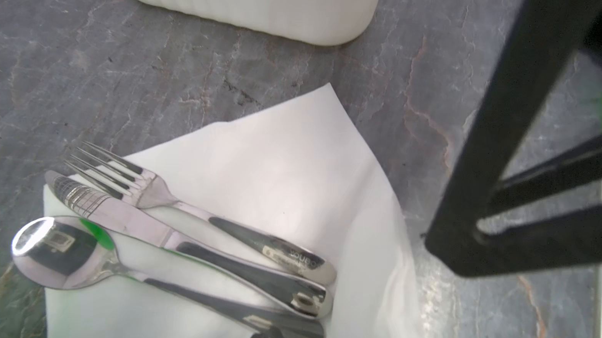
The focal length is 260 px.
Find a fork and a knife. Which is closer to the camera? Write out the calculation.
Fork: at (134, 184), depth ≈ 16.1 cm
Knife: at (302, 296), depth ≈ 13.8 cm
Comparison: 13.8 < 16.1
Answer: knife
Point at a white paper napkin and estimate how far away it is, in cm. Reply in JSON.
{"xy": [282, 170], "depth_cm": 16.7}
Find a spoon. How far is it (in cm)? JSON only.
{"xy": [62, 250], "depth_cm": 14.2}
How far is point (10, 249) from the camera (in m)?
0.146
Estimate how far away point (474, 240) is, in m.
0.067
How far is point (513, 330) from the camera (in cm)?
13.7
